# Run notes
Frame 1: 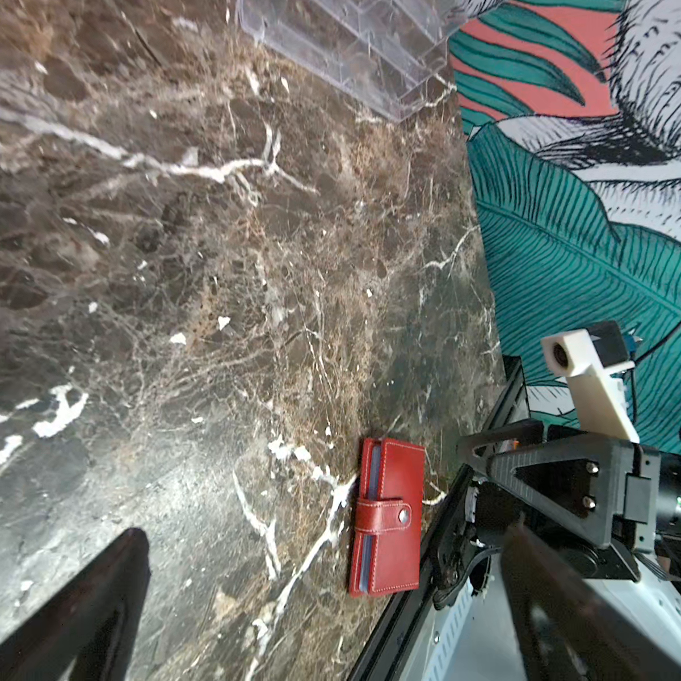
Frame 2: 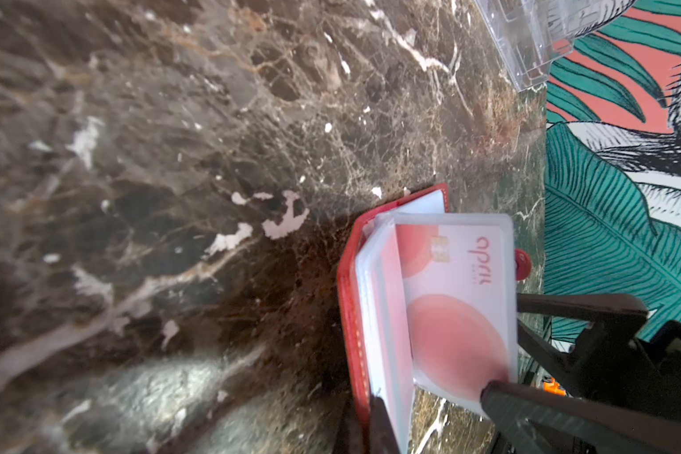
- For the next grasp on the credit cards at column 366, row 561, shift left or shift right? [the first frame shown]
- Right.
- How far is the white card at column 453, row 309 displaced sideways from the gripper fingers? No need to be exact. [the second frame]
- Right 41 mm.
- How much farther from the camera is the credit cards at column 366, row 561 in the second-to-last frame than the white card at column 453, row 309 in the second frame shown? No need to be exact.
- 149 mm.
